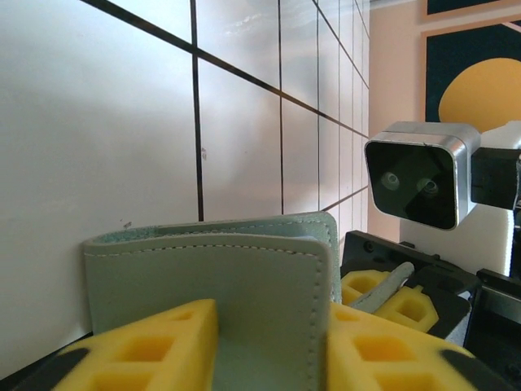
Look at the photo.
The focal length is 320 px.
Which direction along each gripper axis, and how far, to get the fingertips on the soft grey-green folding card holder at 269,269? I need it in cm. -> 0.1 cm to the right, 1.8 cm up, 0.1 cm back.
